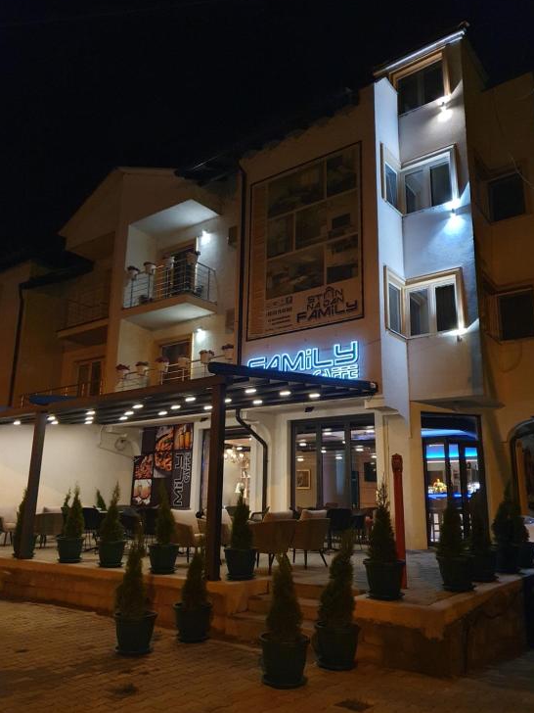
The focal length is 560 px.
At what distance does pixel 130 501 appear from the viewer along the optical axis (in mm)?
18233

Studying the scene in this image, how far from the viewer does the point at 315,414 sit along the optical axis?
14.5 meters

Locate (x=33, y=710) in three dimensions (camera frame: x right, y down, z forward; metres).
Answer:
(-2.00, 3.03, 4.77)

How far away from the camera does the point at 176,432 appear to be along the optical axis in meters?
17.4

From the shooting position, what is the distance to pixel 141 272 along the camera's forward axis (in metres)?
18.1

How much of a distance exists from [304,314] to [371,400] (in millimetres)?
2988

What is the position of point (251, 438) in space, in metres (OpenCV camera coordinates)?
(-0.42, 2.26, 15.48)

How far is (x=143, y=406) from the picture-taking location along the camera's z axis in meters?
12.0

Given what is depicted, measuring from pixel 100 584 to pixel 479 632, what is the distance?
18.7 ft

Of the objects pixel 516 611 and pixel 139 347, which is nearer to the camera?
pixel 516 611

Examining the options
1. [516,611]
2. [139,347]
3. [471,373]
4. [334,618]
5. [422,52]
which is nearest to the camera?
[334,618]

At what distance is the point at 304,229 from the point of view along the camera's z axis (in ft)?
47.9

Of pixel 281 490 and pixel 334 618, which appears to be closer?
pixel 334 618

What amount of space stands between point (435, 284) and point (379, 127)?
4181 millimetres

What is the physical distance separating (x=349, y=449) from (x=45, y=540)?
786 cm

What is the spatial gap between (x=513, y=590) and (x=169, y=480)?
37.4 feet

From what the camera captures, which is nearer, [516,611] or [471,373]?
[516,611]

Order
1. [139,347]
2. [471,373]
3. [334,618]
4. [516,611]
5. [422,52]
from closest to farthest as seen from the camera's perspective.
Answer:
1. [334,618]
2. [516,611]
3. [471,373]
4. [422,52]
5. [139,347]

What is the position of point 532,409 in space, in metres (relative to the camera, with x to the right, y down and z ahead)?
(6.07, 1.22, 12.83)

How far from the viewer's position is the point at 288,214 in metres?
15.0

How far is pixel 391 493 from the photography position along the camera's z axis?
42.2ft

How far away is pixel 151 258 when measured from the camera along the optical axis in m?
18.9

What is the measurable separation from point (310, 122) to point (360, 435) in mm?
8423
